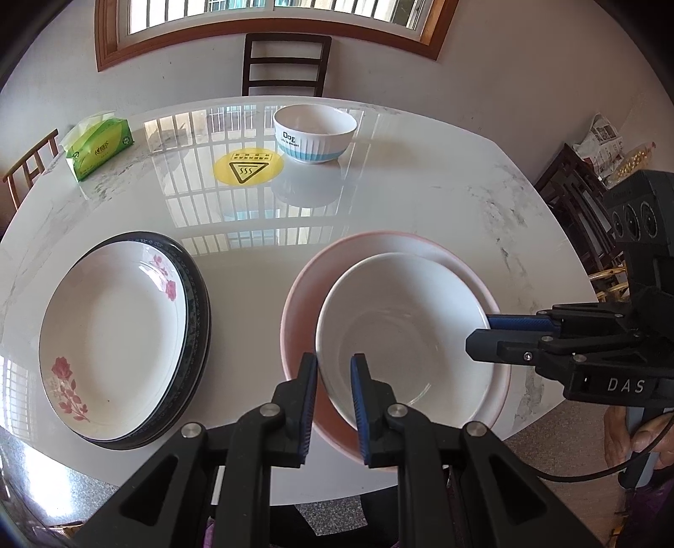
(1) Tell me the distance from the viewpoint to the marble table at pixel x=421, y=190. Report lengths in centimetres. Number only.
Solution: 34.7
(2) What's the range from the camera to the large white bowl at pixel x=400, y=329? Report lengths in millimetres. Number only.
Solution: 171
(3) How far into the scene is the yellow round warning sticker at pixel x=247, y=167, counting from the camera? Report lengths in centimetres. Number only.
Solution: 30.8
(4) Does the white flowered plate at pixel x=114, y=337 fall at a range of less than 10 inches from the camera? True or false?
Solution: True.
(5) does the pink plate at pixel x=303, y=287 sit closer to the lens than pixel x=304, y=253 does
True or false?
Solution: True.
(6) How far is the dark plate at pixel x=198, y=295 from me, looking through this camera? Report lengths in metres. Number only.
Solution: 0.175
